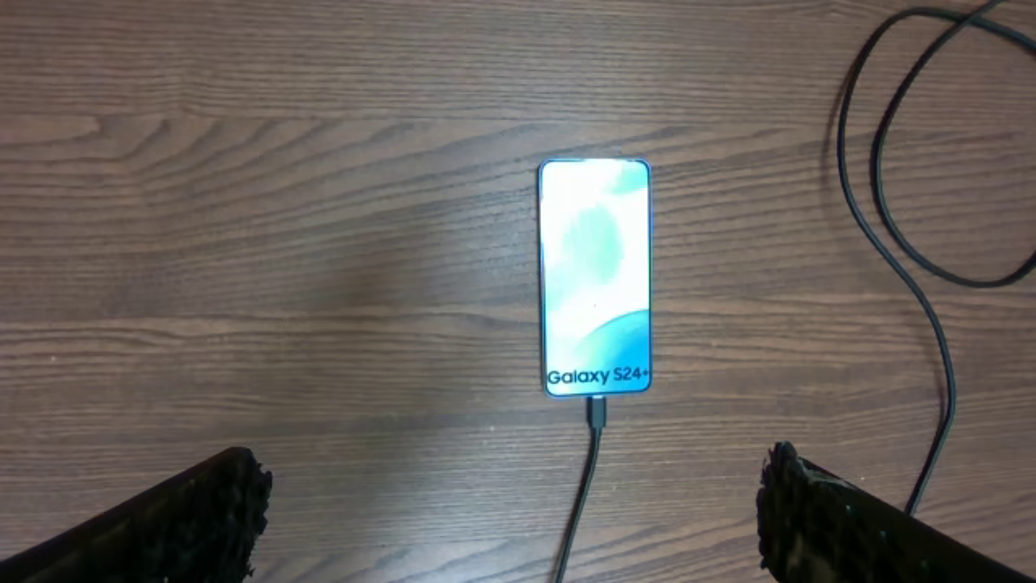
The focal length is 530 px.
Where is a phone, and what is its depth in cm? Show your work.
Location: (594, 191)
Endpoints: (595, 159), (595, 394)
Apparent span = 394 − 159 = 235 px
Real span ≈ 15.6 cm
Distance = focal length × real span ÷ apparent span = 530 × 15.6 ÷ 235 = 35.2 cm
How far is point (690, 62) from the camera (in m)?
0.360
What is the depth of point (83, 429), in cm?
32.3
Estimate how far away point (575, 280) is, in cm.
34.9
